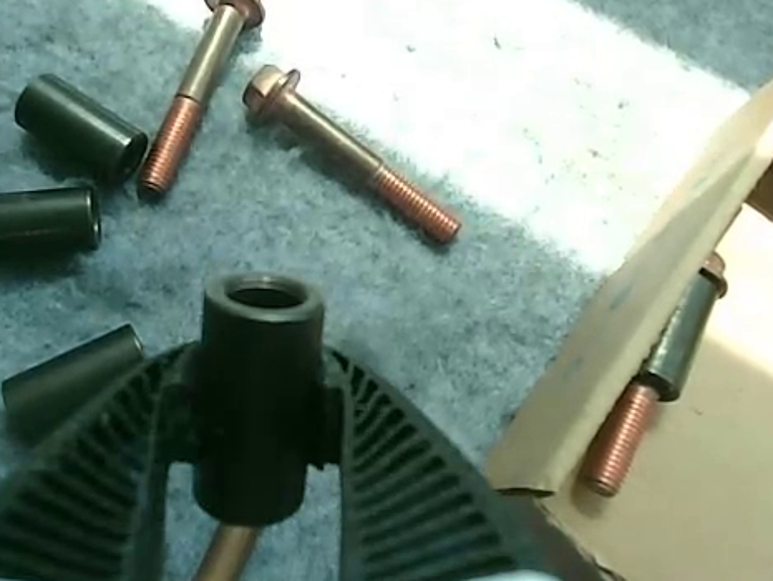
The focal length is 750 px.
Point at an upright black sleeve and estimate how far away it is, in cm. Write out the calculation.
Pixel: (264, 322)
Edge pixels: (258, 273), (258, 525)
Size in the image = 525 - 273 = 252 px
Physical size ~ 4.0 cm
Distance = focal length * physical size / size in the image = 750 * 4.0 / 252 = 11.9 cm
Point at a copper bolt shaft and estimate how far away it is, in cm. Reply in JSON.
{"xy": [221, 566], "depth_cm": 17.4}
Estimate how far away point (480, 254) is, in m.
0.22
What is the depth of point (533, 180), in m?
0.23
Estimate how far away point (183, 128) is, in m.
0.22
